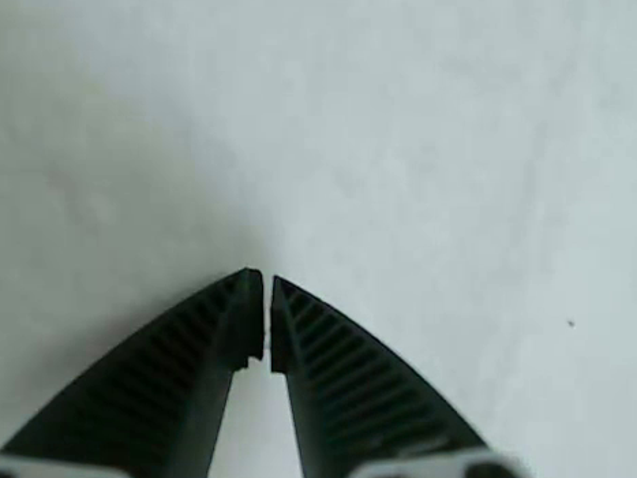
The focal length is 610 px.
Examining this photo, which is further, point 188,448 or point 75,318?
point 75,318

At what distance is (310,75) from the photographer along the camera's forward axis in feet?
0.408

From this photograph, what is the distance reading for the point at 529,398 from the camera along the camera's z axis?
14.3 cm

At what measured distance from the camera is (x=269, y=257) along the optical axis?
12.8 cm

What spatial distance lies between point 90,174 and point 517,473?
0.296ft

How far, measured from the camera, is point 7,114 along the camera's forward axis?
115 mm

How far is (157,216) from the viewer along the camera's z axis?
4.83 inches

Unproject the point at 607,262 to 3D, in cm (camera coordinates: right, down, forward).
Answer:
(6.5, 0.5, 14.2)

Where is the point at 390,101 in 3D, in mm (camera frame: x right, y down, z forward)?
(15, -29, 128)

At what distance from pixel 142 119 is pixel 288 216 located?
0.115ft

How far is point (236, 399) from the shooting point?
13.0cm

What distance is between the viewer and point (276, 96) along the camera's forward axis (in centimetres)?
12.4

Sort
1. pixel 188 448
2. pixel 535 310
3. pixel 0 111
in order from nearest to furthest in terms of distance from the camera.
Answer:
pixel 188 448 < pixel 0 111 < pixel 535 310

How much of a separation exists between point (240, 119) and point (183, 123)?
0.011 meters

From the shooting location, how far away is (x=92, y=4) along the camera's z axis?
115mm

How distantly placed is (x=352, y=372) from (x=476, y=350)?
48 millimetres

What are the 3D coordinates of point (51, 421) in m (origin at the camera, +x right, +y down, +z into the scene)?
(-0.038, 0.026, 0.089)

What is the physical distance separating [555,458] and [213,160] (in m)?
0.103

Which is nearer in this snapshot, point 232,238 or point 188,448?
point 188,448

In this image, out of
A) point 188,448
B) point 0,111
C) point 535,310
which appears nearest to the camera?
point 188,448

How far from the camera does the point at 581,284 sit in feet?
0.464

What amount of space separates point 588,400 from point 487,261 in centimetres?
4.1
